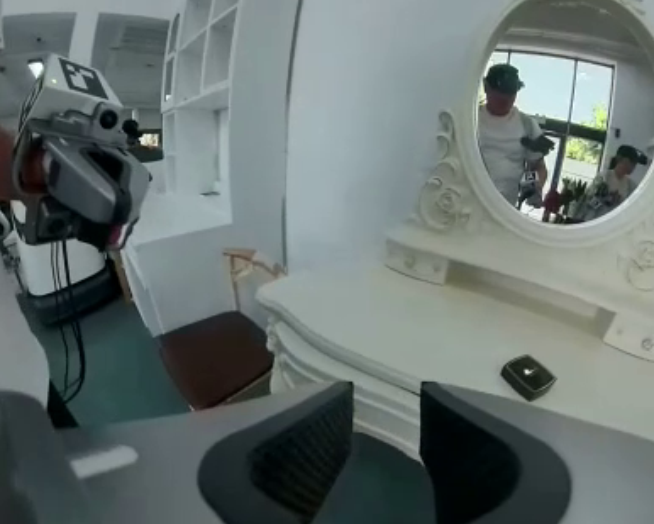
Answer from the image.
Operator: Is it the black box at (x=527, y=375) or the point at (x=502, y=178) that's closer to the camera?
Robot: The black box at (x=527, y=375)
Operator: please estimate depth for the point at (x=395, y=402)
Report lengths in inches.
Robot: 13.3 inches
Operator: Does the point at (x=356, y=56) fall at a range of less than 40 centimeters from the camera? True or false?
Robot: False
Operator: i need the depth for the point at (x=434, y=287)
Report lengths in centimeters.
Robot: 56.5 centimeters
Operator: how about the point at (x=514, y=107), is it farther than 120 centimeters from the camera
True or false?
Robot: False
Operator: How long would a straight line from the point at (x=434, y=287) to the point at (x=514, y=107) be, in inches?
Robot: 19.8 inches
